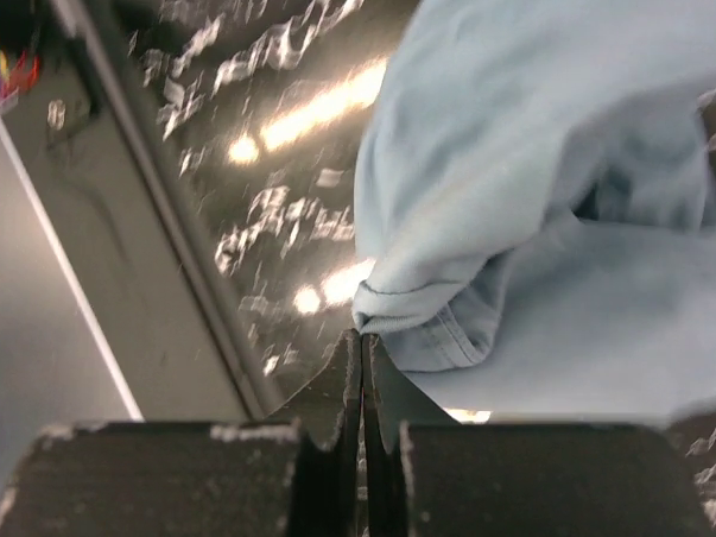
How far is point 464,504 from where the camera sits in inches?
1.19

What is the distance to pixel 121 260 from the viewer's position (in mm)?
448

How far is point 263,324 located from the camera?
0.419m

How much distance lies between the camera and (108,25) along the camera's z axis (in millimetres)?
406

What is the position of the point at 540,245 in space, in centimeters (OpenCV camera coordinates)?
(10.4, -1.3, 26.2)

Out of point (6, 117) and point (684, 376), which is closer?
point (684, 376)

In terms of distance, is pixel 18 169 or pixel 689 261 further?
pixel 18 169

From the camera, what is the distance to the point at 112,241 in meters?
0.446

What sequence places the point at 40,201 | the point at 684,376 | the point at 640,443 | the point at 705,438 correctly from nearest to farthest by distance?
the point at 640,443 < the point at 684,376 < the point at 705,438 < the point at 40,201

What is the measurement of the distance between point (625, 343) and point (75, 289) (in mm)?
487

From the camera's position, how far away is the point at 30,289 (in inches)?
19.32

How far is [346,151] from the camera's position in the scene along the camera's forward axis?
366 millimetres

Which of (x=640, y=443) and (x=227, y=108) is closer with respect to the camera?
(x=640, y=443)

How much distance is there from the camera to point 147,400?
472 millimetres

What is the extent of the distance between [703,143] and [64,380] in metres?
0.612

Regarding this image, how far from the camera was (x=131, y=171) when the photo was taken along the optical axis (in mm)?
427

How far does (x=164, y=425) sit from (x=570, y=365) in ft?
0.840

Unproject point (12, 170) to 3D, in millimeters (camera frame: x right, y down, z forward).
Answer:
(-342, -97, 464)

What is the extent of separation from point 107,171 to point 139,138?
0.047m

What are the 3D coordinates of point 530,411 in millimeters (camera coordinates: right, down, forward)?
(92, 77, 245)

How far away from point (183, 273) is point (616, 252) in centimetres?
35.4

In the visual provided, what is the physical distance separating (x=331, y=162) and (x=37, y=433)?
472mm

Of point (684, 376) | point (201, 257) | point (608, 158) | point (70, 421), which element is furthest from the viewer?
point (70, 421)
